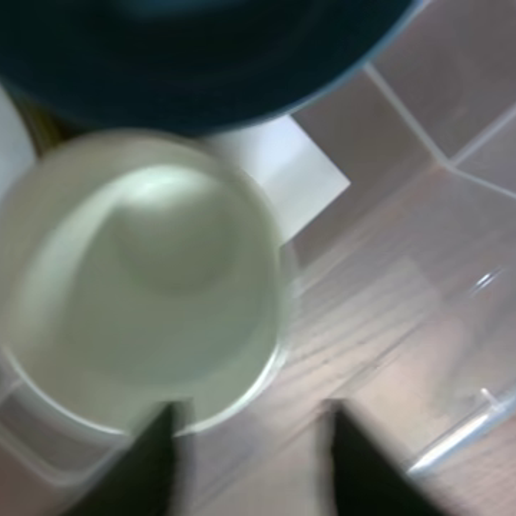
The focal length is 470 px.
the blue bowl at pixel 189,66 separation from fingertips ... 5.9 inches
